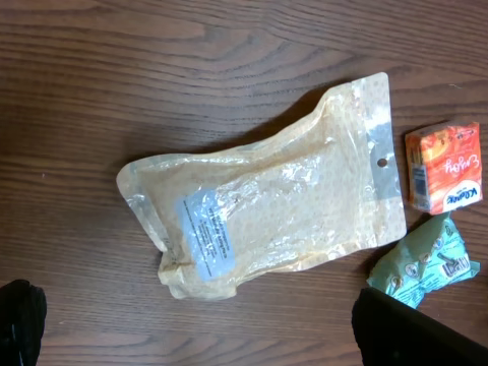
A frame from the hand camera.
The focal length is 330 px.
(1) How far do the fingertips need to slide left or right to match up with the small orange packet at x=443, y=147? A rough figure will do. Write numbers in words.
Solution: Right two hundred thirteen millimetres
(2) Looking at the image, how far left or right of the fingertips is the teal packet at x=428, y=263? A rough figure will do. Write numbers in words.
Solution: Right two hundred thirteen millimetres
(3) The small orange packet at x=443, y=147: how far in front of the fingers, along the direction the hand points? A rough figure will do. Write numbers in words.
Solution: One hundred ninety-five millimetres
